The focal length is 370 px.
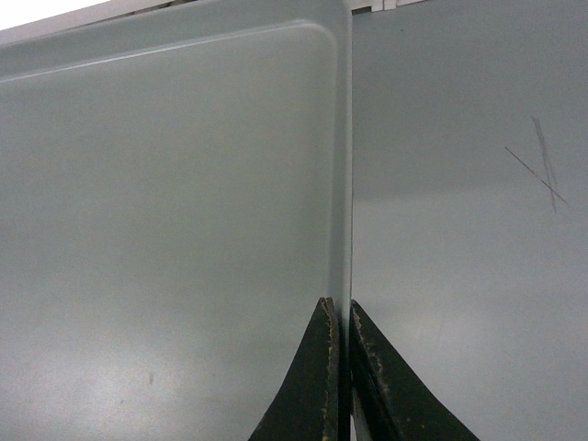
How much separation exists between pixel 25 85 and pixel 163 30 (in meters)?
0.090

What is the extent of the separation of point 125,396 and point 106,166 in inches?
3.84

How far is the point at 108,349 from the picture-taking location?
11.9cm

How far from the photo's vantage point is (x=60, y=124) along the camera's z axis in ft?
0.607

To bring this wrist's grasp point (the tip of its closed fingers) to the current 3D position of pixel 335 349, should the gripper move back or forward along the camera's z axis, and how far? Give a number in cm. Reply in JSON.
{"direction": "back", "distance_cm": 2.4}

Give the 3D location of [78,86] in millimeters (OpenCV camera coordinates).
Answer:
(-119, -75, 195)

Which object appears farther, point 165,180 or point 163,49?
point 163,49

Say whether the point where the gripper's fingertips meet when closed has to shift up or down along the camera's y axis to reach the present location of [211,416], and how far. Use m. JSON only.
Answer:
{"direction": "down", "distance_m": 0.032}

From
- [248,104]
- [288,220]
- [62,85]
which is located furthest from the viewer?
[62,85]

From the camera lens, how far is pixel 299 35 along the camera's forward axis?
0.170m

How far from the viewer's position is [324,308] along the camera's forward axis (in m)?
0.091

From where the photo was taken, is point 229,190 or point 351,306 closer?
point 351,306

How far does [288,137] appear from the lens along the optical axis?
0.145 metres

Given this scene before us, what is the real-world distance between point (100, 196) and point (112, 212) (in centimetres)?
1.3

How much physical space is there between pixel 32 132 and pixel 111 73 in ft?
0.166

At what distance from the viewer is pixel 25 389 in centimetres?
12.4

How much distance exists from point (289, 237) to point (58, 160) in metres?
0.126

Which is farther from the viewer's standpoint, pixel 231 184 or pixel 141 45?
pixel 141 45

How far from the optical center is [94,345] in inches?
4.77

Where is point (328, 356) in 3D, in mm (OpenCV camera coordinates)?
(6, 27, 75)

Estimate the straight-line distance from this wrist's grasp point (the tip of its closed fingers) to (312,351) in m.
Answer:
0.026

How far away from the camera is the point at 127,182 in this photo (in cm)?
15.3

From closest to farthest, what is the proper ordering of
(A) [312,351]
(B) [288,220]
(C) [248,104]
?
1. (A) [312,351]
2. (B) [288,220]
3. (C) [248,104]

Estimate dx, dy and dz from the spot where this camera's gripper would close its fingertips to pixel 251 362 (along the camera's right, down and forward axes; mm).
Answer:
(-24, 17, 7)

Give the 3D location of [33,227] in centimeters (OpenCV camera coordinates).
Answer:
(-11.4, 0.0, 15.6)

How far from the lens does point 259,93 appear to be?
16.1 centimetres

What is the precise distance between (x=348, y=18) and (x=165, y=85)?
9.2 centimetres
